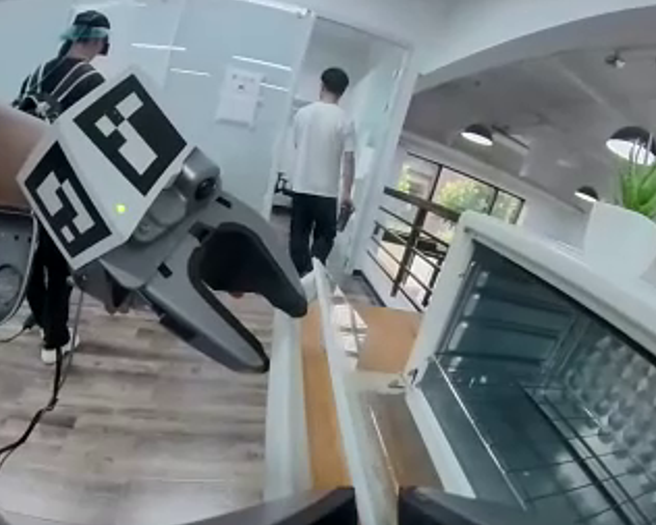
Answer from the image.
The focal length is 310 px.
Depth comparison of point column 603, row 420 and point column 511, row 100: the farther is point column 511, row 100.
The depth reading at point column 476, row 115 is 4.568 m.
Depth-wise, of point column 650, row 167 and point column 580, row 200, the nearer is point column 650, row 167.
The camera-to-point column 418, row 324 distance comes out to 0.665 m.
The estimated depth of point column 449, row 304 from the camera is 0.352 m.
